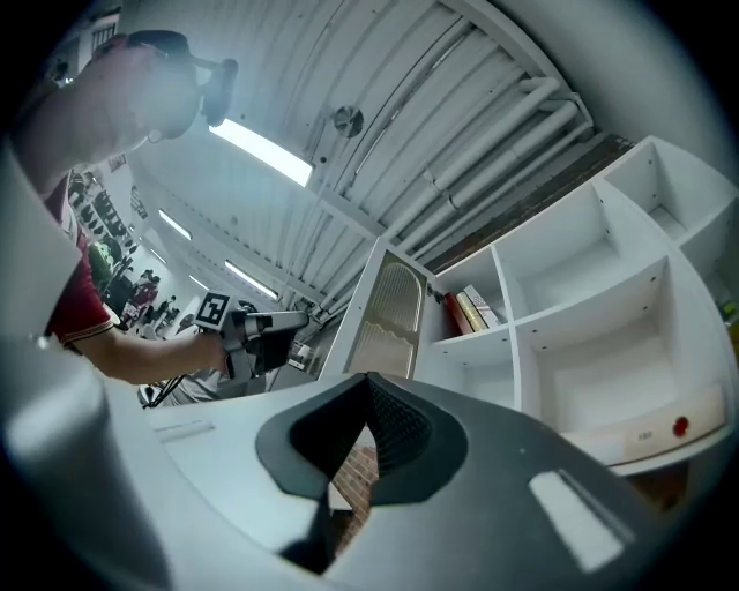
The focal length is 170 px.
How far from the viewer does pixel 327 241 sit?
216.4 cm

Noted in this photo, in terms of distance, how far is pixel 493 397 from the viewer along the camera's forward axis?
0.46 m

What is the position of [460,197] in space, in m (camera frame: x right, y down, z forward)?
(0.573, -0.587, 0.962)

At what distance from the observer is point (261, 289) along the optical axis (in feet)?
9.51

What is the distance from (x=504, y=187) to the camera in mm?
822

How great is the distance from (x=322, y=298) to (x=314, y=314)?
1.098 feet

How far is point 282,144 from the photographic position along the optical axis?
1.02 metres

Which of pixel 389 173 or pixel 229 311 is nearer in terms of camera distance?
pixel 229 311

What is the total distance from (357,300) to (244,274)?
3.19 meters

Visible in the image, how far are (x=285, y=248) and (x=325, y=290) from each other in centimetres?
101.1

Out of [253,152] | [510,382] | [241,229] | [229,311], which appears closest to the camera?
[229,311]

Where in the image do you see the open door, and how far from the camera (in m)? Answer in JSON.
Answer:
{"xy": [387, 319], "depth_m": 0.520}

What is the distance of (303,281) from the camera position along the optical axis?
121.53 inches

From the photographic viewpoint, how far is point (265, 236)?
2.38 metres

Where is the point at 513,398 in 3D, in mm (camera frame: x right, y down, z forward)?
(444, 338, 397)

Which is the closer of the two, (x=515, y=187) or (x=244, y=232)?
(x=515, y=187)

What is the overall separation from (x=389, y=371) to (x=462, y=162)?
112.4 cm

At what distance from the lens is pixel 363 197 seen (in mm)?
1584
